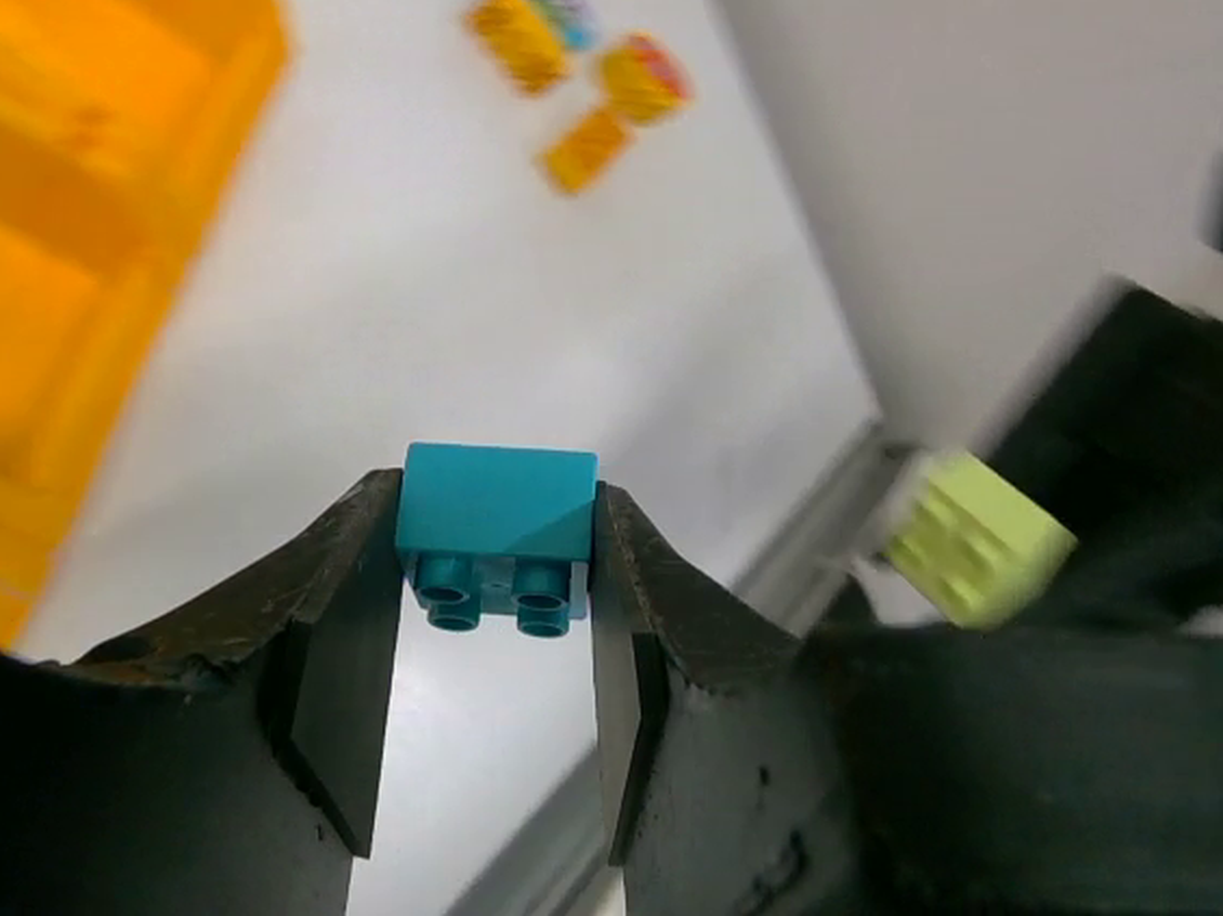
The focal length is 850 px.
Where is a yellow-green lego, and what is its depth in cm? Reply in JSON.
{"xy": [979, 548], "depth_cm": 22.3}
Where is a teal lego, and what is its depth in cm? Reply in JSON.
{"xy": [494, 525], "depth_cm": 13.3}
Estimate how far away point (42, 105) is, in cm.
26.1
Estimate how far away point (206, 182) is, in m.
0.33
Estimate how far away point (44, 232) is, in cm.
31.4
